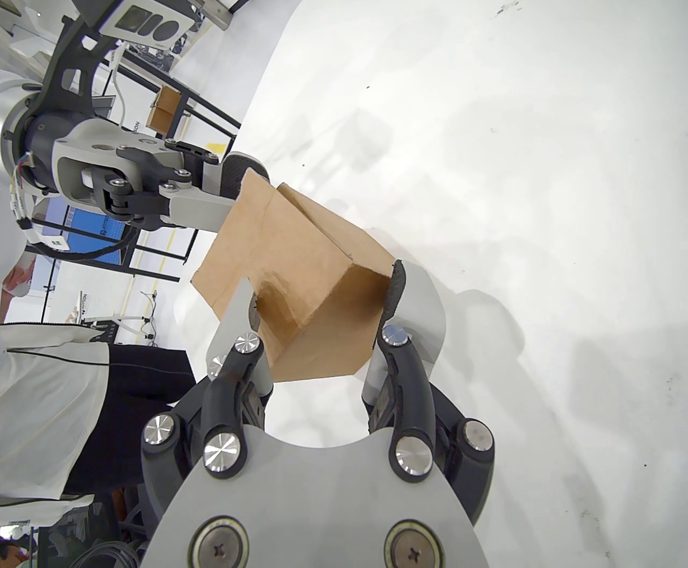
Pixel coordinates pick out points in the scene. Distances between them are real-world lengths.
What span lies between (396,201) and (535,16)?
0.143m

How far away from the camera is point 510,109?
0.143 meters

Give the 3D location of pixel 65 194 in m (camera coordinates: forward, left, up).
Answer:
(0.147, 0.158, 0.048)

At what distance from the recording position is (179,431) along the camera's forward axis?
68mm

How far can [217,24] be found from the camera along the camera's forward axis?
9.596ft

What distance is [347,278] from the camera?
0.101 metres

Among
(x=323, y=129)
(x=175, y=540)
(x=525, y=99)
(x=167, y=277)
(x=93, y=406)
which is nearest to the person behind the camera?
(x=175, y=540)

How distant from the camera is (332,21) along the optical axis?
30.5cm

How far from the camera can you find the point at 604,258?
0.339ft

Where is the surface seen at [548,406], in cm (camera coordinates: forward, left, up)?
(10.7, -9.7, -5.8)

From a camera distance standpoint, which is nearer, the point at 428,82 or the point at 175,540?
the point at 175,540

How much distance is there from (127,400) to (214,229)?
66.5 centimetres

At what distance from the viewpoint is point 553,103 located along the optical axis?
128 mm

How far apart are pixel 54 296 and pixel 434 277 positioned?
138.26 inches

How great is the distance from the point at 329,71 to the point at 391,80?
0.109m

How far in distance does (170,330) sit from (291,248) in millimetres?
1956

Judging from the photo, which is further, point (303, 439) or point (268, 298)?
point (303, 439)

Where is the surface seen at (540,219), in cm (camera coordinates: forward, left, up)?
(12.3, -10.6, 2.8)

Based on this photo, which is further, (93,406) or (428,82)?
(93,406)

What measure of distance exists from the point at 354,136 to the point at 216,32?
4.505 metres

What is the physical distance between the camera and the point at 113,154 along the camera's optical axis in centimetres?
14.0

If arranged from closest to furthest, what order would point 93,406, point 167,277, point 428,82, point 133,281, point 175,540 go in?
point 175,540
point 428,82
point 93,406
point 167,277
point 133,281

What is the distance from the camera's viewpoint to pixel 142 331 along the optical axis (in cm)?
199.2
